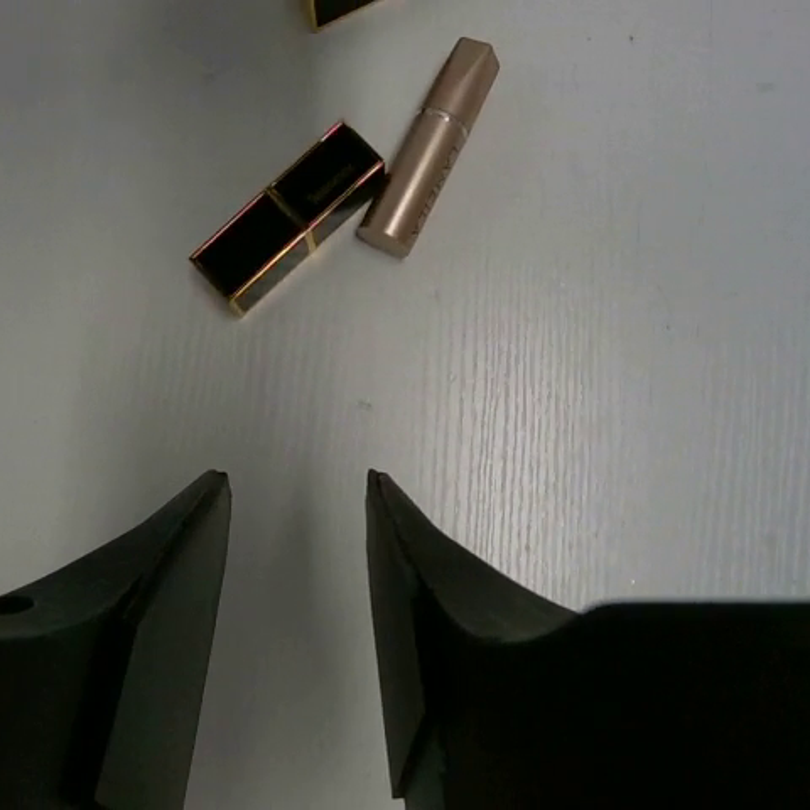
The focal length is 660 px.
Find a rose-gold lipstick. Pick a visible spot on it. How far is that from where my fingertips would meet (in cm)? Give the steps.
Where the fingertips would meet: at (296, 488), depth: about 14.9 cm
Rose-gold lipstick: at (442, 127), depth: about 23.1 cm
Forward = object depth - fingertip depth = 23.1 - 14.9 = 8.2 cm
Right of the fingertips: about 4.8 cm
Down from the fingertips: about -11.7 cm
Distance = sqrt(forward^2 + right^2 + down^2) = sqrt(8.2^2 + 4.8^2 + (-11.7)^2) = 15.1 cm
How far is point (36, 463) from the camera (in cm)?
25.2
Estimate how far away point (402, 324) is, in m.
0.24
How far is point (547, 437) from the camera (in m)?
0.24
